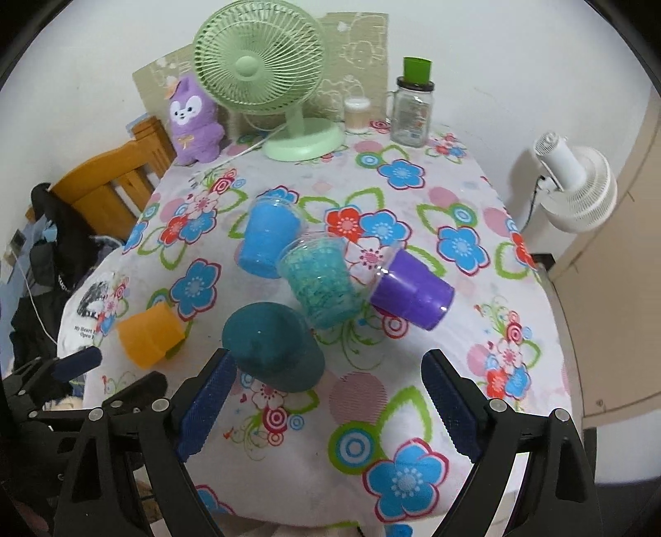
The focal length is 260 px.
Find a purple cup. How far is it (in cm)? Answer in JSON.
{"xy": [407, 289], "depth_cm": 22.4}
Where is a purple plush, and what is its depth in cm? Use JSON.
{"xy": [198, 133], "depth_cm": 42.7}
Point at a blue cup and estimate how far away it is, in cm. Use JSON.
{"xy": [272, 343], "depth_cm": 15.8}
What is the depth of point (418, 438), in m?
0.21
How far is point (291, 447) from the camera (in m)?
0.21
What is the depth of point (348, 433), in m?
0.22
